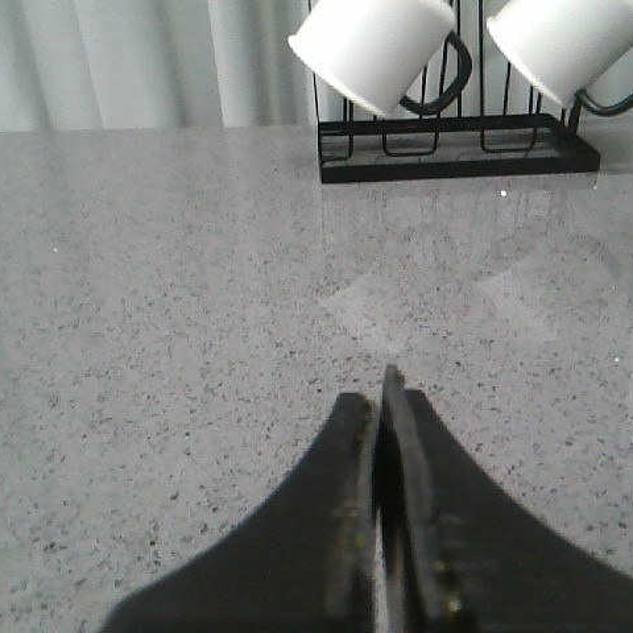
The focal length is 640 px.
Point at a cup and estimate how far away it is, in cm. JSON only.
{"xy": [368, 46], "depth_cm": 43.7}
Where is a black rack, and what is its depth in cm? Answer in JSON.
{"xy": [452, 144], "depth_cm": 59.6}
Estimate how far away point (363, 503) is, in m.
0.08
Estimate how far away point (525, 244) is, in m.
0.41
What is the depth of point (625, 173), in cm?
52.6
